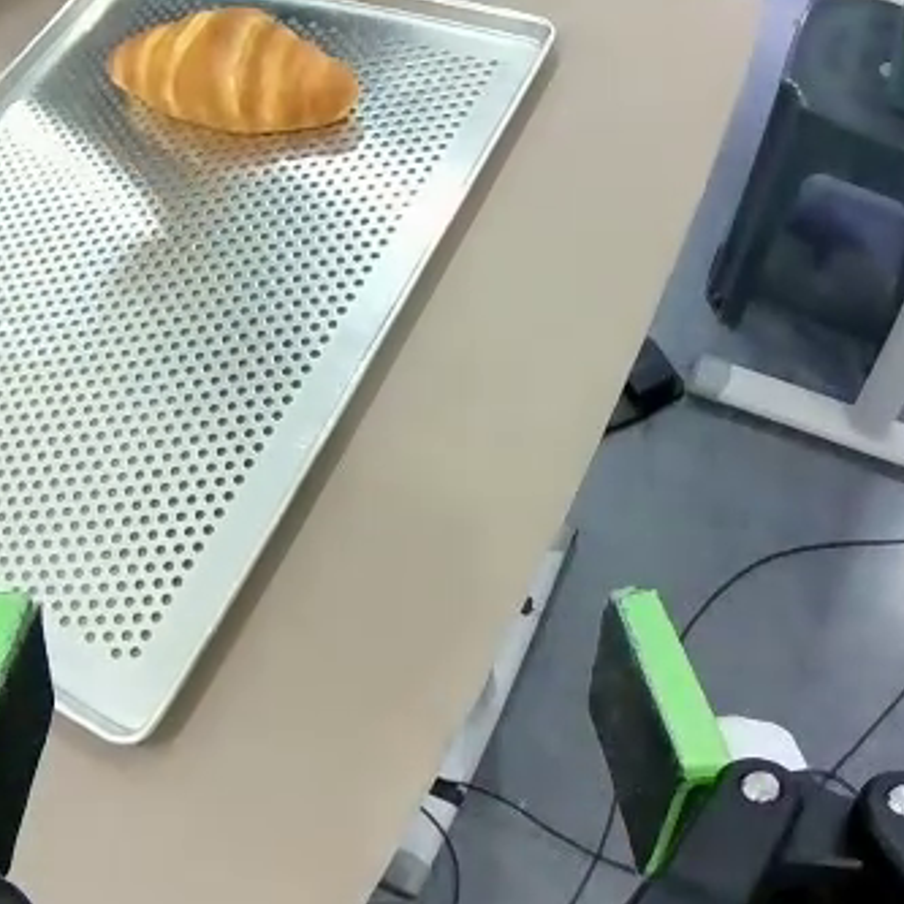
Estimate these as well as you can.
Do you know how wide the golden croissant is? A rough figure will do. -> The estimated width of the golden croissant is 67 mm.
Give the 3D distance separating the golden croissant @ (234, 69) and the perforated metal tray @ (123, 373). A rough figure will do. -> distance from the golden croissant to the perforated metal tray is roughly 162 mm
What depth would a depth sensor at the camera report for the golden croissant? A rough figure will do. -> The distance from the camera to the golden croissant is 477 mm.
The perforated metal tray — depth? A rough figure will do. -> In camera coordinates, the perforated metal tray has a depth of 441 mm.
